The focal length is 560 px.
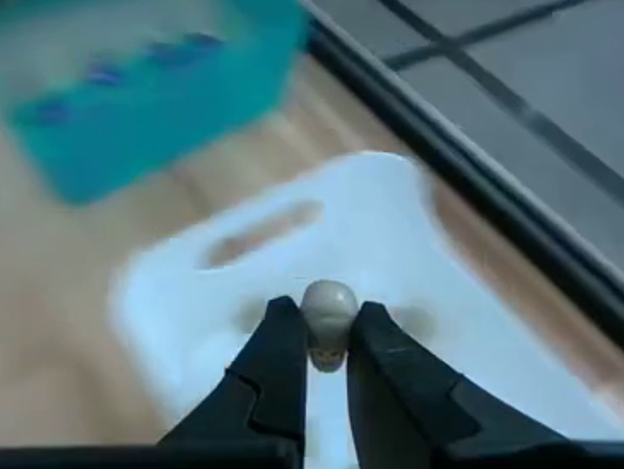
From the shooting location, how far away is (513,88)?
182.7cm

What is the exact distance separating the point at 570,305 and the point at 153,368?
0.735ft

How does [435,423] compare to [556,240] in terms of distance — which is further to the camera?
[556,240]

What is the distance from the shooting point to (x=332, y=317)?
3.86 inches

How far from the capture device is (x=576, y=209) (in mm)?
1521

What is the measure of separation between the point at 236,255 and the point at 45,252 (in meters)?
0.126

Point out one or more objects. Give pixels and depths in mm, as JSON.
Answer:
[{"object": "small pale greyish trinket", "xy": [327, 308], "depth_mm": 99}]

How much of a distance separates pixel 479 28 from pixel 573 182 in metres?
0.748

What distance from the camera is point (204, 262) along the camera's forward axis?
0.760 ft

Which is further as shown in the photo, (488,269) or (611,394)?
(488,269)

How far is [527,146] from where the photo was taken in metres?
1.662

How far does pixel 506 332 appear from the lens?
235 millimetres

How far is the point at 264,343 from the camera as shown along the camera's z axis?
87 mm

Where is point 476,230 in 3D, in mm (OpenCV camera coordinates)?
(96, -2, 332)

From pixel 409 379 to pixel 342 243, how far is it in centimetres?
20.5

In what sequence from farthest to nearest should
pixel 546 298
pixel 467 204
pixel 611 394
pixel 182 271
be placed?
pixel 467 204
pixel 546 298
pixel 611 394
pixel 182 271

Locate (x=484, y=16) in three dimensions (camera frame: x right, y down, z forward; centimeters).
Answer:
(63.2, -79.9, 207.4)

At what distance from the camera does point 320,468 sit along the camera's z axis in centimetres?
23.6
